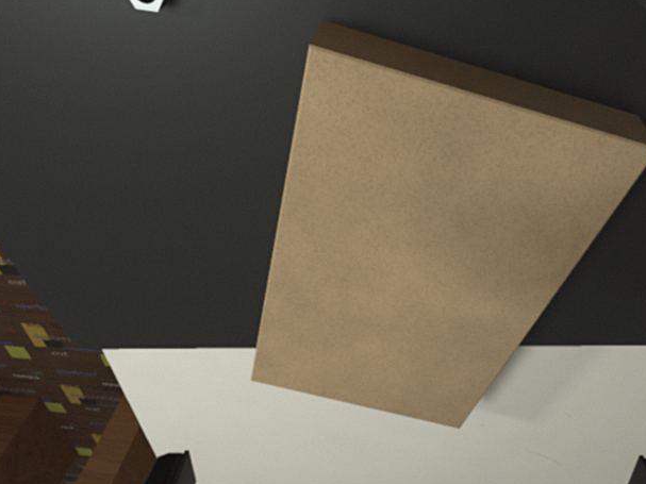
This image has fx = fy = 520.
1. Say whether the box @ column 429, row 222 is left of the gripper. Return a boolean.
False
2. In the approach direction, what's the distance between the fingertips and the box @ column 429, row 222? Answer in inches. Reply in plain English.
The along-axis distance from the fingertips to the box @ column 429, row 222 works out to 4.0 in.
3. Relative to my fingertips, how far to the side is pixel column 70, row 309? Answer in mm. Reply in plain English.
Measured sideways from the fingers, the position of pixel column 70, row 309 is 180 mm left.
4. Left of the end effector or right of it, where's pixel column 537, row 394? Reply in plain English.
For alignment with pixel column 537, row 394, the direction of travel is right.
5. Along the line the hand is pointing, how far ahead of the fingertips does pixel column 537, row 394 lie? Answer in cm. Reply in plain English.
The approach depth from the fingertips to pixel column 537, row 394 is about 14.7 cm.
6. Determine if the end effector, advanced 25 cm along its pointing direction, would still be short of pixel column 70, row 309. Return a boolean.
False
